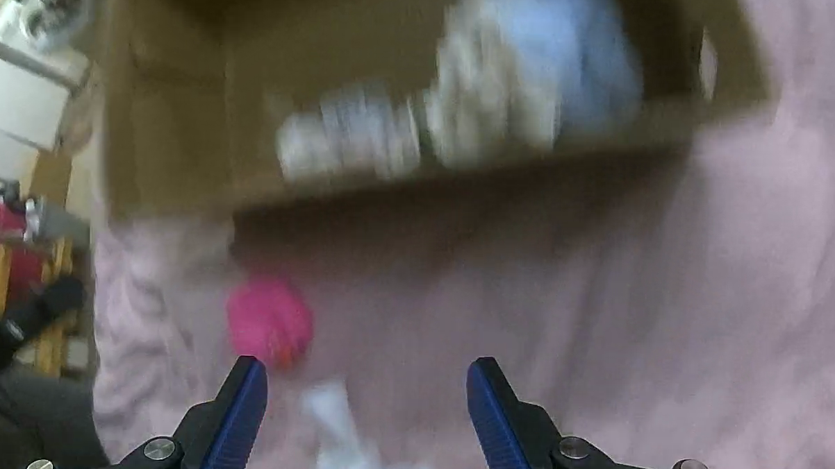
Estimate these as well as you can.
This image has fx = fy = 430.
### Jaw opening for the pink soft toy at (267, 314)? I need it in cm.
4.3 cm, roughly.

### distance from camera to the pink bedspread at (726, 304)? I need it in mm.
Looks like 122 mm.

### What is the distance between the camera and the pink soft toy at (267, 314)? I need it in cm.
It's about 20.6 cm away.

